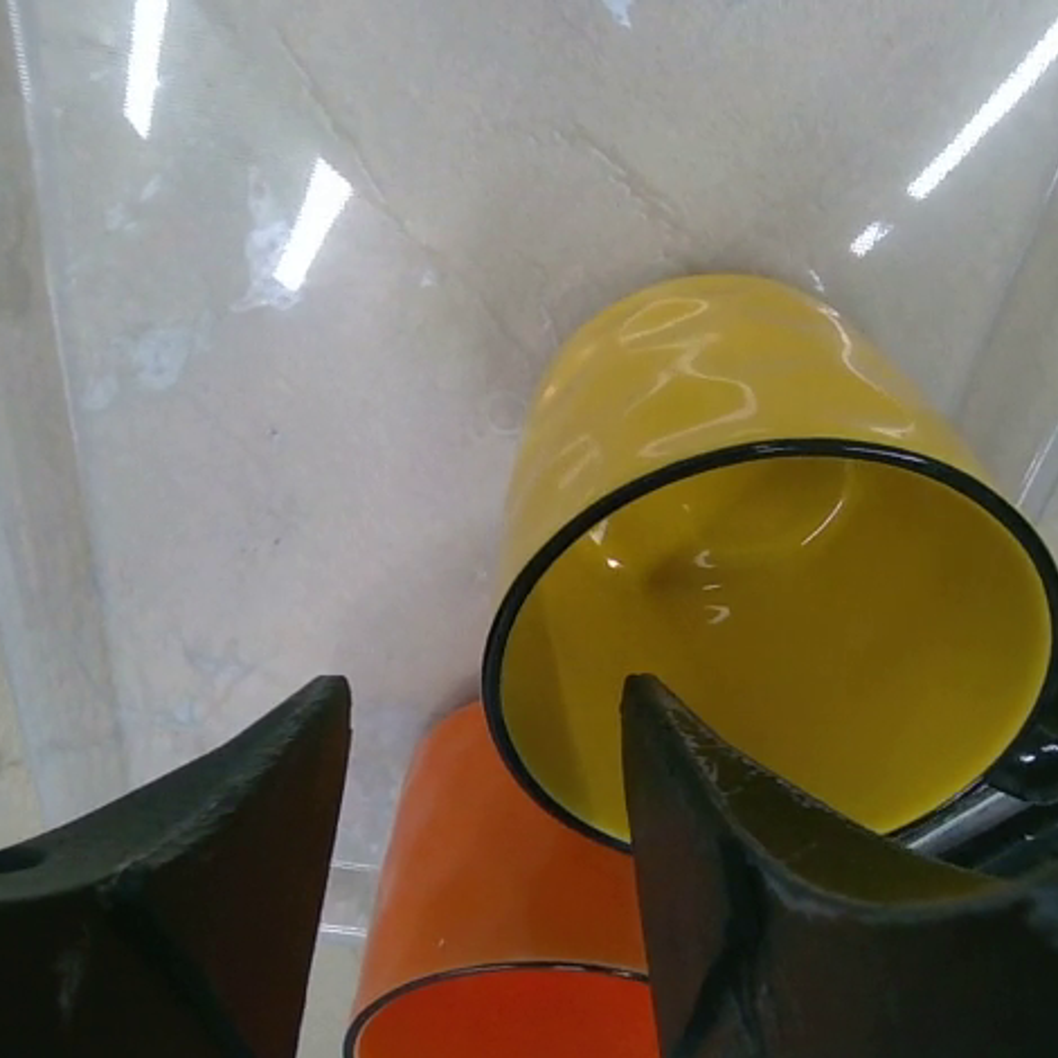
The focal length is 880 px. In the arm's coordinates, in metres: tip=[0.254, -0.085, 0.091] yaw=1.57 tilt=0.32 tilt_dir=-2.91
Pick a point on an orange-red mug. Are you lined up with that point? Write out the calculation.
Orange-red mug: pixel (505, 969)
Spot straight below the gripper: (485, 695)
Gap right in the image ≈ 0.004 m
Gap up in the image ≈ -0.062 m
Image right, in the arm's axes = (cos(yaw), sin(yaw)) = (cos(1.57), sin(1.57)) = (0.001, 1.000)
Image up, in the arm's axes = (-sin(yaw), cos(yaw)) = (-1.000, 0.001)
Move = gap right · image right + gap up · image up = 0.004 · (0.001, 1.000) + (-0.062) · (-1.000, 0.001) = (0.062, 0.004) m
Goal = tip + move = (0.254, -0.085) + (0.062, 0.004) = (0.316, -0.081) m
Distance to move = √(0.062² + 0.004²) = 0.062 m
Lined up (within 0.02 m)? 0.062 ≥ 0.02, so no
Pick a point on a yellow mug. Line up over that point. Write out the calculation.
Yellow mug: pixel (750, 518)
Spot straight below the gripper: (485, 695)
Gap right in the image ≈ 0.056 m
Gap up in the image ≈ -0.003 m
Image right, in the arm's axes = (cos(yaw), sin(yaw)) = (cos(1.57), sin(1.57)) = (0.001, 1.000)
Image up, in the arm's axes = (-sin(yaw), cos(yaw)) = (-1.000, 0.001)
Move = gap right · image right + gap up · image up = 0.056 · (0.001, 1.000) + (-0.003) · (-1.000, 0.001) = (0.003, 0.056) m
Goal = tip + move = (0.254, -0.085) + (0.003, 0.056) = (0.257, -0.029) m
Distance to move = √(0.003² + 0.056²) = 0.056 m
Lined up to begin with (within 0.02 m)? 0.056 ≥ 0.02, so no
